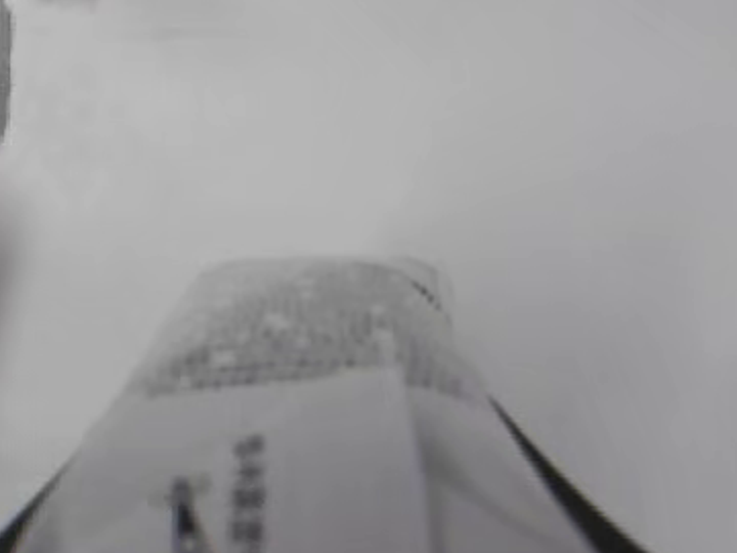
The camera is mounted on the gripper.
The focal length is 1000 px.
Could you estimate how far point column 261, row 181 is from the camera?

I'd estimate 30.9 cm.

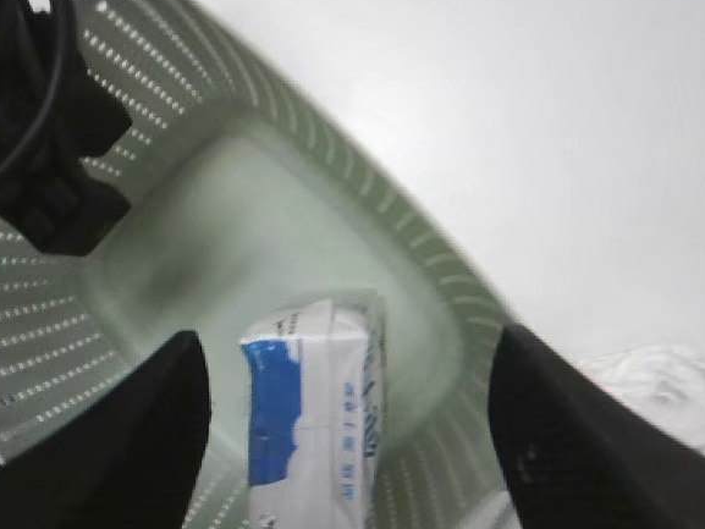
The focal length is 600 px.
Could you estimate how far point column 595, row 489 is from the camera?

I'd estimate 7.8 cm.

